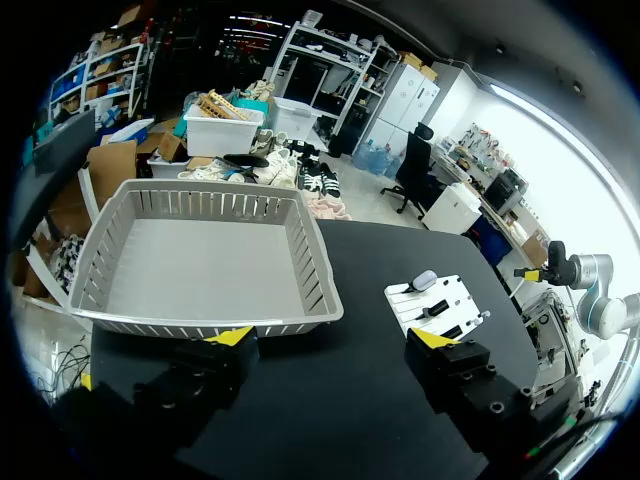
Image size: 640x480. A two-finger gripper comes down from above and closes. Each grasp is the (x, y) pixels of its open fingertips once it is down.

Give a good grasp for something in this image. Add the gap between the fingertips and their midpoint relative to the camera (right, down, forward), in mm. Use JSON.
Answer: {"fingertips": [[416, 274], [427, 292]], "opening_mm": 43, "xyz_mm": [171, 62, 389]}

